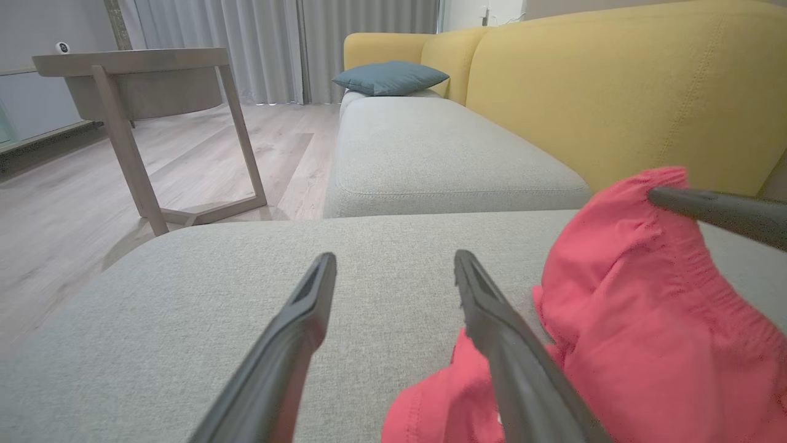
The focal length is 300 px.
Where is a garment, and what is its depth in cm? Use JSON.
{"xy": [668, 352], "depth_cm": 14.0}
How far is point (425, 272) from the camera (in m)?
0.288
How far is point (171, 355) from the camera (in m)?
0.213
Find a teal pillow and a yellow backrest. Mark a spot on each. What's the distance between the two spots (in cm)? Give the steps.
Teal pillow: pixel (397, 77), depth ≈ 151.8 cm
Yellow backrest: pixel (640, 88), depth ≈ 54.3 cm
Offset in the image plane ≈ 68.7 cm
Depth offset = 151.8 − 54.3 = 97.5 cm
Total distance = √(offset in the image plane² + depth offset²) = √(68.7² + 97.5²) = 119.3 cm
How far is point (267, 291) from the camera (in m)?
0.270
